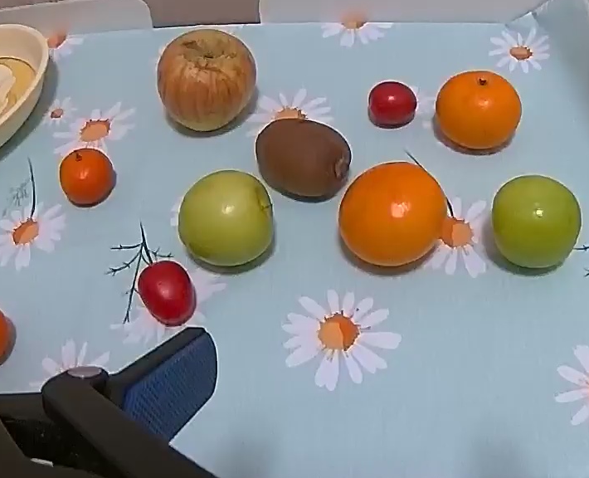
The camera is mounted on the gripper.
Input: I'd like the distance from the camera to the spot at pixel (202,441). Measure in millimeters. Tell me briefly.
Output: Looks like 300 mm.
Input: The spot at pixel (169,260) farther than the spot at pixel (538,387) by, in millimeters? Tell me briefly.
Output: About 81 mm.
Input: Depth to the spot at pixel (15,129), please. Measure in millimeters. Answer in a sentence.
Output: That's 456 mm.
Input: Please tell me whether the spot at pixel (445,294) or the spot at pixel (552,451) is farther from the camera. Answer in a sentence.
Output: The spot at pixel (445,294) is further away.
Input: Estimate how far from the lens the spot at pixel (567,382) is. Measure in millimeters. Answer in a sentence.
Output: It's about 293 mm away.
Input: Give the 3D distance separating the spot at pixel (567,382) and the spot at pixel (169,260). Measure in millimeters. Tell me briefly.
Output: Just about 238 mm.
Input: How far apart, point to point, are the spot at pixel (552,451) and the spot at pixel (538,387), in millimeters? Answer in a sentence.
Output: It comes to 36 mm.
